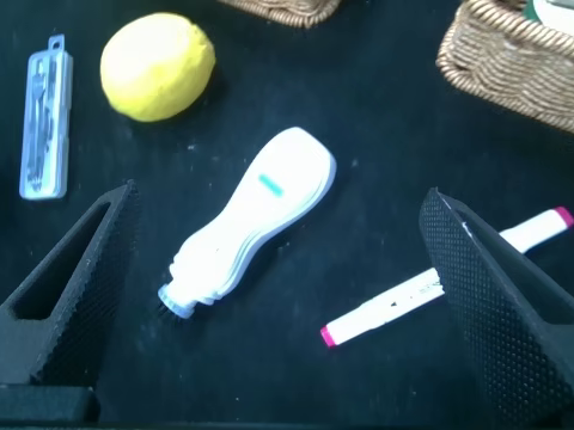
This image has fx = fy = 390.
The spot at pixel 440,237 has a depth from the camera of 12.0 cm.
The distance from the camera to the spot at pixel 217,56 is 29.4 cm.
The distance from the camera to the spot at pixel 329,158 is 23.7 cm.
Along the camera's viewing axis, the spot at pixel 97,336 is 8.9 cm out.
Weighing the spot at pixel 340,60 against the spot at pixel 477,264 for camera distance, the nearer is the spot at pixel 477,264.
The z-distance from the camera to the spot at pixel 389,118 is 26.3 cm.
